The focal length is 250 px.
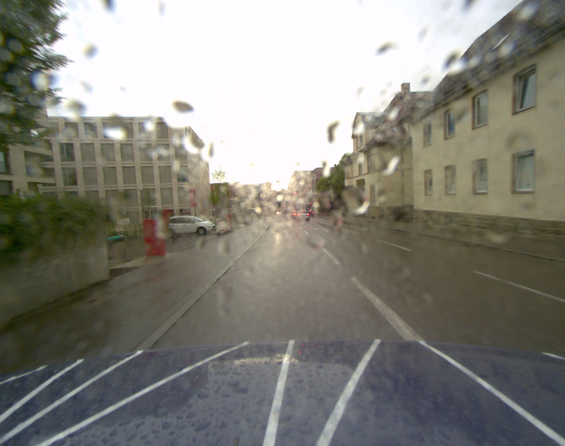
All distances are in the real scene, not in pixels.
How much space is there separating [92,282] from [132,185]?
4347 centimetres

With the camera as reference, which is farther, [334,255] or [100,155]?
[100,155]

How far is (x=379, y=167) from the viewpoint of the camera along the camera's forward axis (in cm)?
2370

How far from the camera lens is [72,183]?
50965mm

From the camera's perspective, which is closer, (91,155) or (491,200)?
(491,200)

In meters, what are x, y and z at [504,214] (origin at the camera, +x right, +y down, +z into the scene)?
(9.29, -0.35, 10.20)

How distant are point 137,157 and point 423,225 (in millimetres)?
43907

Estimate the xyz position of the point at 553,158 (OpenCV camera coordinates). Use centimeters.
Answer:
(916, -219, 808)

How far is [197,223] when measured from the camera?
1885 centimetres

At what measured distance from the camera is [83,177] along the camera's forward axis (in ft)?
136

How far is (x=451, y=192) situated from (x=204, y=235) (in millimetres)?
16155

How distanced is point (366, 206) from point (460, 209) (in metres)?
15.2

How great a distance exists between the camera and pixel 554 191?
815 cm

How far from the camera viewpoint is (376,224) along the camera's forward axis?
68.9ft

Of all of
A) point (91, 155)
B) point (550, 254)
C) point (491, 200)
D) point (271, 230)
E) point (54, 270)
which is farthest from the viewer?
point (91, 155)

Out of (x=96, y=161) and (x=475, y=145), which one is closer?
(x=475, y=145)

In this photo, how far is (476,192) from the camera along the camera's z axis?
11.8 metres

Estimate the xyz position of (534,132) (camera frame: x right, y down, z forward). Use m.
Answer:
(9.12, -3.26, 8.63)

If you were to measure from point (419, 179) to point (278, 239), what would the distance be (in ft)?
34.2

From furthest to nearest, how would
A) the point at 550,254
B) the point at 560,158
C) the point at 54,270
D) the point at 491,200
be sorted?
the point at 491,200 > the point at 560,158 > the point at 550,254 > the point at 54,270

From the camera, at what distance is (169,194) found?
44640 mm

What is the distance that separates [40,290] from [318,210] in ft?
218

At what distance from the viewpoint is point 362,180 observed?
2845 centimetres
